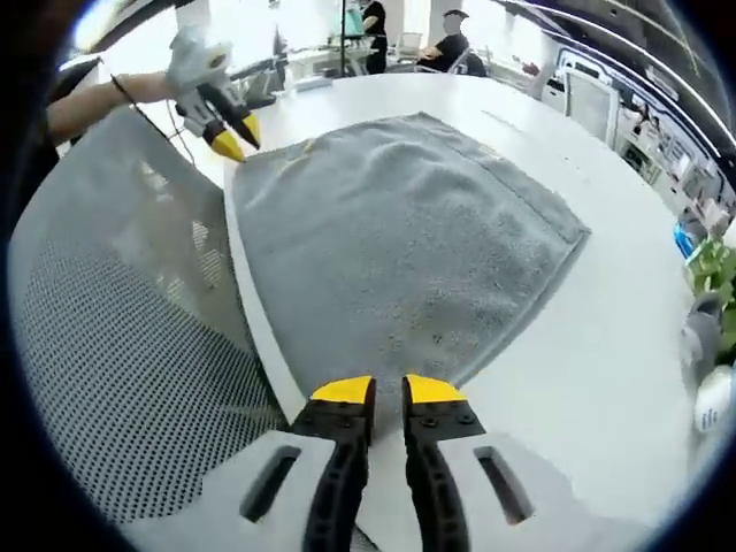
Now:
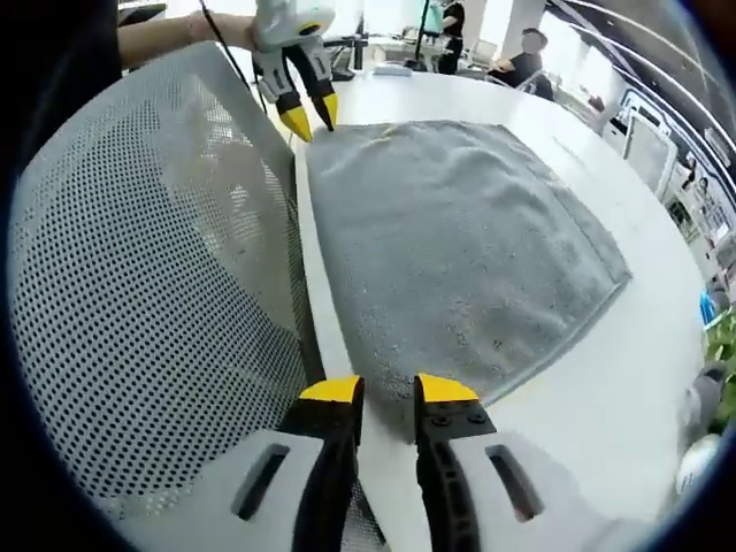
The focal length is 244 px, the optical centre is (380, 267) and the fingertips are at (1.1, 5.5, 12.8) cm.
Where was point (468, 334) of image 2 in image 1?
[402, 335]
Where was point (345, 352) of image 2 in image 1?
[289, 373]
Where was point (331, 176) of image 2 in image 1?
[254, 207]
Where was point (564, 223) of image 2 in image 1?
[499, 196]
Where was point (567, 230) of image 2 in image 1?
[504, 202]
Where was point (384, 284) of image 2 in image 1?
[310, 304]
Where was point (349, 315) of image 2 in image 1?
[284, 338]
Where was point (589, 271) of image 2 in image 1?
[536, 239]
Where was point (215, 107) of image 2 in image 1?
[140, 167]
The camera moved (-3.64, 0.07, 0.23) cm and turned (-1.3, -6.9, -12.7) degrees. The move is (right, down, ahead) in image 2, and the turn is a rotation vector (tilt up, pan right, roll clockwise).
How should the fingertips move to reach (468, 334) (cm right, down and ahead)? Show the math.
Match in image 1: (402, 335)
Lens distortion: too large to triangulate
Depth by eye ≈ 15.6 cm
Right of the camera ≈ 6.0 cm
Down from the camera ≈ 4.6 cm
From the fingertips = (right, down, depth) - fingertips = (6.0, 4.6, 15.6) - (1.1, 5.5, 12.8) = (4.9, -0.9, 2.8) cm
Between the fingers? no
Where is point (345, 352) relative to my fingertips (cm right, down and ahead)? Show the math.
Match in image 1: (289, 373)
Lens distortion: too large to triangulate
Depth by eye ≈ 15.0 cm
Right of the camera ≈ -2.3 cm
Down from the camera ≈ 5.5 cm
From the fingertips = (right, down, depth) - fingertips = (-2.3, 5.5, 15.0) - (1.1, 5.5, 12.8) = (-3.4, 0.0, 2.2) cm
Between the fingers? no
